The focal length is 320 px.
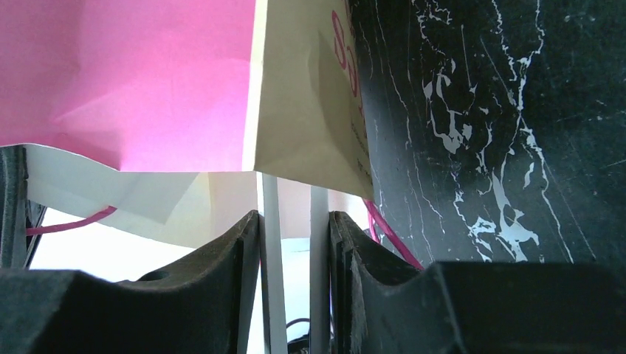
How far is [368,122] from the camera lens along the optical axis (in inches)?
10.24

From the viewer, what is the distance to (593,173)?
98 millimetres

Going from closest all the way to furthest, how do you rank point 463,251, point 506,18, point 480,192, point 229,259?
point 229,259, point 506,18, point 480,192, point 463,251

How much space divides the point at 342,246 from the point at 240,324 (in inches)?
1.56

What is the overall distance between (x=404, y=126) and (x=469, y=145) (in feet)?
0.19

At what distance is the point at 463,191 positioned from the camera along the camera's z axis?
0.16 meters

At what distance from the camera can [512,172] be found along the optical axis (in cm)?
12.9

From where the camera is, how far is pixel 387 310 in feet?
0.16

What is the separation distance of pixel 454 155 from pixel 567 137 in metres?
0.06

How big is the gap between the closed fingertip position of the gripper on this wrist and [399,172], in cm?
11.0

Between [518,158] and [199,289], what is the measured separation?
0.403 feet

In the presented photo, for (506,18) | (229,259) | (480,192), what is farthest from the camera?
(480,192)

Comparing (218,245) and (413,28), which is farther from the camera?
(413,28)

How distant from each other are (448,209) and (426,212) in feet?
0.08

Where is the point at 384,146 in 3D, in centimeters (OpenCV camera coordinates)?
(5.4, -2.6, 24.3)

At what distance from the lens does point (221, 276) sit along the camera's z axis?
0.08 meters

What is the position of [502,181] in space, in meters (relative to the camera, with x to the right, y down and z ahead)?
(0.080, 0.000, 0.135)

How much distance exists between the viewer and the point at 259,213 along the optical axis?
13.3 centimetres

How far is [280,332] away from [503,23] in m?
0.14

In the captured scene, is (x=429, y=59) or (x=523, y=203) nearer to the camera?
(x=523, y=203)

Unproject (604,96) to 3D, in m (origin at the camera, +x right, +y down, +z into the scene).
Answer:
(0.082, -0.024, 0.089)

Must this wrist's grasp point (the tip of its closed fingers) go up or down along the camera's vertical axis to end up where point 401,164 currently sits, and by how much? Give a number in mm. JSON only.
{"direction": "up", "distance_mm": 28}

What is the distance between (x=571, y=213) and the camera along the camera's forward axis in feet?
0.36

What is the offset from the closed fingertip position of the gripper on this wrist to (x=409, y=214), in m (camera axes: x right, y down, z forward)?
(0.078, 0.008, 0.083)

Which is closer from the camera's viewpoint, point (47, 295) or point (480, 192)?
point (47, 295)

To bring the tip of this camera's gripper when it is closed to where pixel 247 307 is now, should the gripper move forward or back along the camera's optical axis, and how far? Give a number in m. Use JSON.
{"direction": "back", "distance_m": 0.040}

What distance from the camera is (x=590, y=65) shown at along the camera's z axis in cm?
9.0
